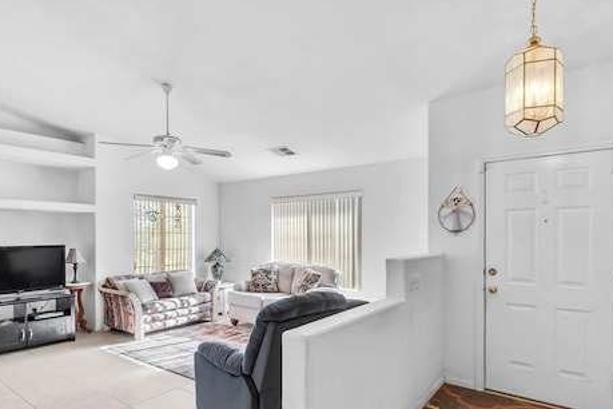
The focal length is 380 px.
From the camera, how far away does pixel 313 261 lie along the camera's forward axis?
6678 millimetres

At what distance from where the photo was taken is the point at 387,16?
278 cm

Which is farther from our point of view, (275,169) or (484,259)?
(275,169)

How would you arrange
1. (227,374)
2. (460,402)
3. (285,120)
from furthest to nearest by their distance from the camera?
(285,120)
(460,402)
(227,374)

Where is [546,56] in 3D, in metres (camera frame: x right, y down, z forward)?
(1.24, -0.75, 2.03)

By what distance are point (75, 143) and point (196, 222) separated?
8.05ft

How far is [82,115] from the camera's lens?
5222 mm

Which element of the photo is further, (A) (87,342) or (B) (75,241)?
(B) (75,241)

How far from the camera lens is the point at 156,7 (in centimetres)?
297

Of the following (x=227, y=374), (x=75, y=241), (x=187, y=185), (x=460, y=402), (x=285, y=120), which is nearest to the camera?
(x=227, y=374)

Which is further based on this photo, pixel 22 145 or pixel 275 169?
pixel 275 169

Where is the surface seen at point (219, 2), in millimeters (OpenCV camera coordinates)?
(-610, -1415, 2844)

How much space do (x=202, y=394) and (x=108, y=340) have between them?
10.2 feet

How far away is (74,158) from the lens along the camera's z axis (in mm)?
5592

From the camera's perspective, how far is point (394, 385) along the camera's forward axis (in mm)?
2616

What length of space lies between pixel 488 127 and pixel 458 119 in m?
0.29

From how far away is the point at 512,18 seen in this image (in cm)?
264

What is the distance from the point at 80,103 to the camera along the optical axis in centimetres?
488

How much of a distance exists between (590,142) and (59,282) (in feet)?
20.4

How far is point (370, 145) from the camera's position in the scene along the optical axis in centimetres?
530

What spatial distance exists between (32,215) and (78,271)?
3.37ft

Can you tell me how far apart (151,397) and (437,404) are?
2.49 m

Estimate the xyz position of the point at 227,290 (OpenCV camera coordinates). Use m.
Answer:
(-1.36, 1.51, 6.58)
